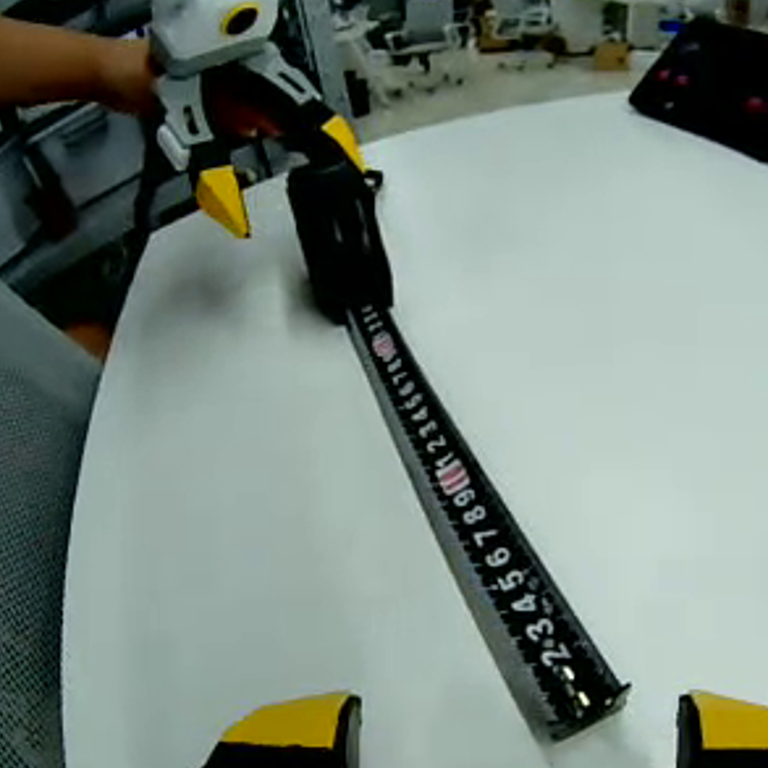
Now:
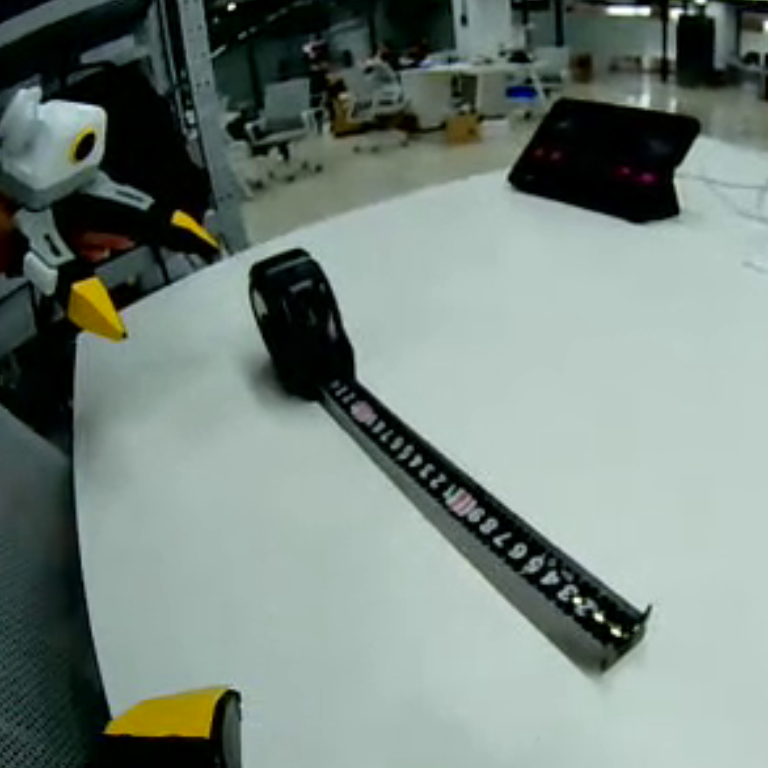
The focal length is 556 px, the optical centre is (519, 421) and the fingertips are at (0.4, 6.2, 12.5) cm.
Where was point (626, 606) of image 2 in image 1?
[605, 670]
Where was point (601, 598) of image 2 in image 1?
[578, 649]
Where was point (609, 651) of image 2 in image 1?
[565, 724]
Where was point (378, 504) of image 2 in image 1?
[373, 461]
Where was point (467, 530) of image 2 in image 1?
[448, 516]
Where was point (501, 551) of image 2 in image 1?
[479, 553]
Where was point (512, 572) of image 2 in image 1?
[481, 585]
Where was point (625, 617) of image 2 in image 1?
[600, 683]
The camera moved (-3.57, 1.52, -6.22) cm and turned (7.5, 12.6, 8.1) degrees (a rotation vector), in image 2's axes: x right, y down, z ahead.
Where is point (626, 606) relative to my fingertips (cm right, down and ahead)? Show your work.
Match in image 1: (605, 670)
Lens distortion: noticeable, but triangulation still works here
Corrected for the turn = (605, 670) rotated by (-7.5, -12.6, -8.1) degrees = (525, 751)
Disparity in y = 751 − 606 = 145 px
Pixels from centre = 751 − 421 = 330 px
Depth = (focal length × move down − pixels from centre × move ahead) ÷ disparity = (556 × 1.52 − 330 × (-6.22)) ÷ 145 = (845.12 − (-2052.6)) ÷ 145 = 2897.72 ÷ 145 = 20.0 cm
Right of the camera ≈ 4.0 cm
Down from the camera ≈ 7.0 cm
Offset = (right, down, depth) − fingertips = (4.0, 7.0, 20.0) − (0.4, 6.2, 12.5) = (3.6, 0.8, 7.5) cm
Would closing now pinch that exact spot? no
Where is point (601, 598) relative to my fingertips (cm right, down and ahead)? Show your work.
Match in image 1: (578, 649)
Lens distortion: small
Corrected for the turn = (578, 649) rotated by (-7.5, -12.6, -8.1) degrees = (494, 735)
Disparity in y = 735 − 598 = 137 px
Pixels from centre = 735 − 421 = 314 px
Depth = (focal length × move down − pixels from centre × move ahead) ÷ disparity = (556 × 1.52 − 314 × (-6.22)) ÷ 137 = (845.12 − (-1953.08)) ÷ 137 = 2798.2 ÷ 137 = 20.4 cm
Right of the camera ≈ 3.1 cm
Down from the camera ≈ 6.8 cm
Offset = (right, down, depth) − fingertips = (3.1, 6.8, 20.4) − (0.4, 6.2, 12.5) = (2.7, 0.6, 7.9) cm
Would closing now pinch that exact spot? no
